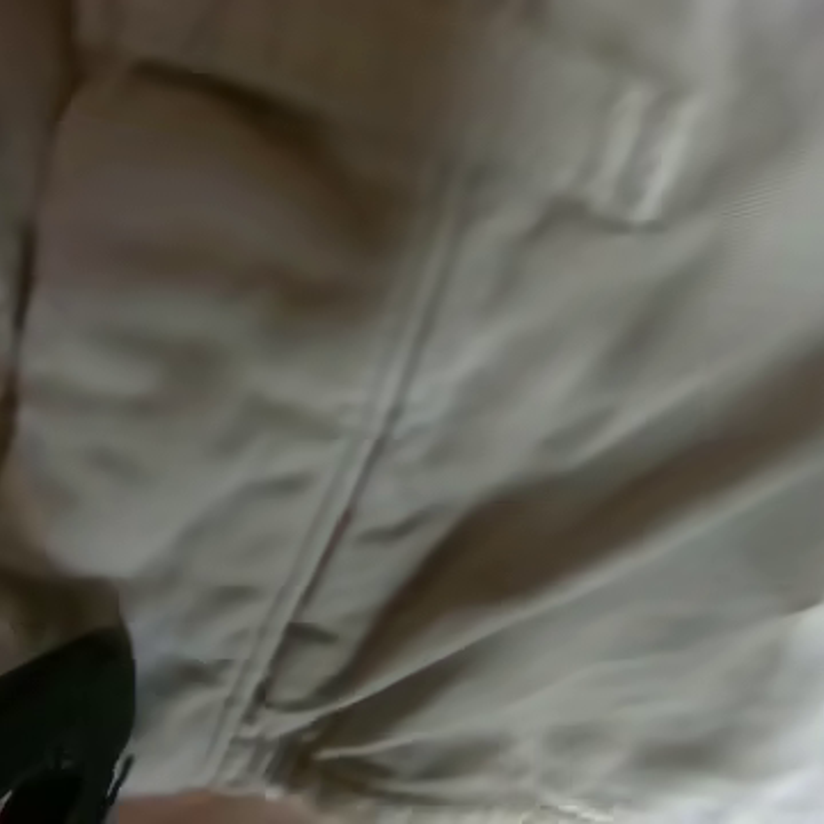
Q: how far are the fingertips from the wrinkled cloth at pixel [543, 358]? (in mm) 42 mm
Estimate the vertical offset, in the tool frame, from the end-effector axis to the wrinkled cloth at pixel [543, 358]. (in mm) up 35 mm
